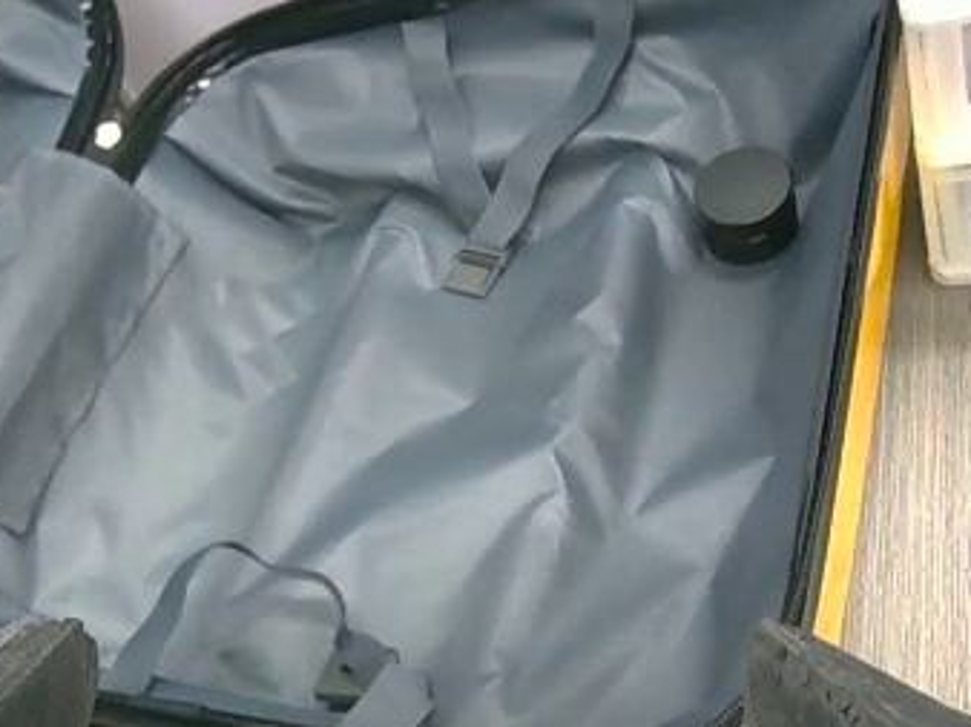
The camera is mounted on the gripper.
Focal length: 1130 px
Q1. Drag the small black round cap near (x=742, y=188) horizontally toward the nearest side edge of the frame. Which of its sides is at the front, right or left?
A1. right

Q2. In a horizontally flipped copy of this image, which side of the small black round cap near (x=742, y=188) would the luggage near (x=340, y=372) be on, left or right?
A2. right

